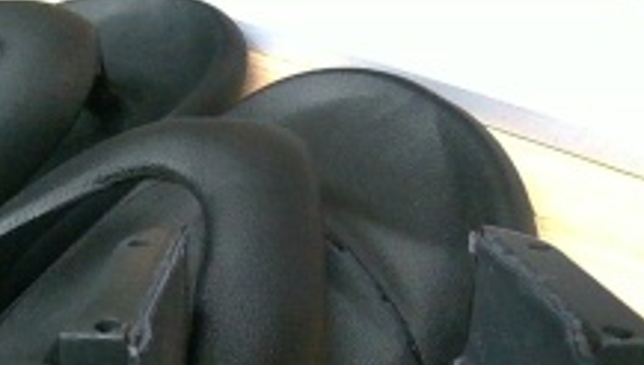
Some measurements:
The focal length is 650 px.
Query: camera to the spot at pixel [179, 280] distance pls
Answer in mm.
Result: 90 mm.
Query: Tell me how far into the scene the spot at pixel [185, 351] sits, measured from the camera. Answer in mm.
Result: 91 mm.
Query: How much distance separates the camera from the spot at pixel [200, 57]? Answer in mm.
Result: 232 mm.
